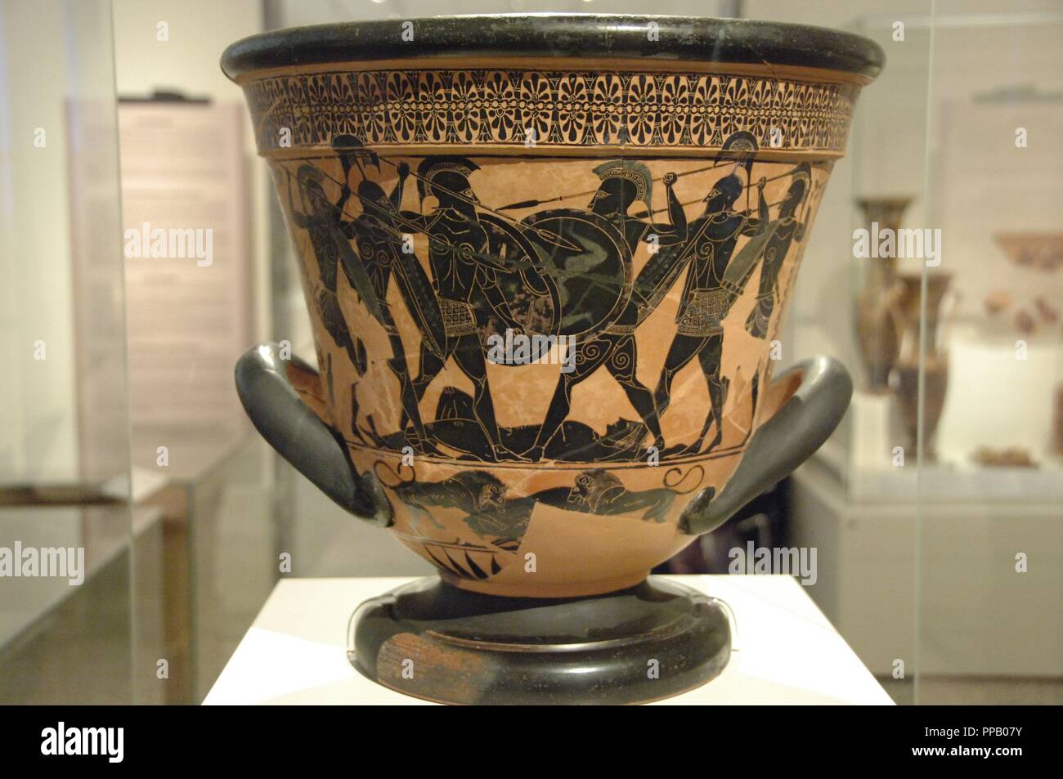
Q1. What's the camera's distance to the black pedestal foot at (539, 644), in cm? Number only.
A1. 110.2

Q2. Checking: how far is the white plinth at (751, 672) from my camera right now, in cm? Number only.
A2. 117.1

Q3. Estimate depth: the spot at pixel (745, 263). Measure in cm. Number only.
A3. 104.6

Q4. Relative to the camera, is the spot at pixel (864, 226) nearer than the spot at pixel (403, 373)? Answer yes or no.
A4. no

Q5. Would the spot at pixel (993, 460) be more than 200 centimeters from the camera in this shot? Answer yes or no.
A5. no

